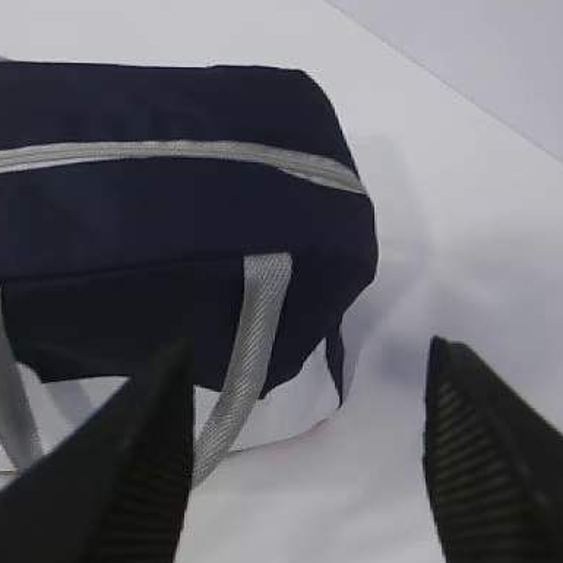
Is the lunch bag located at [106, 225] less than 8cm from the gripper's fingertips? no
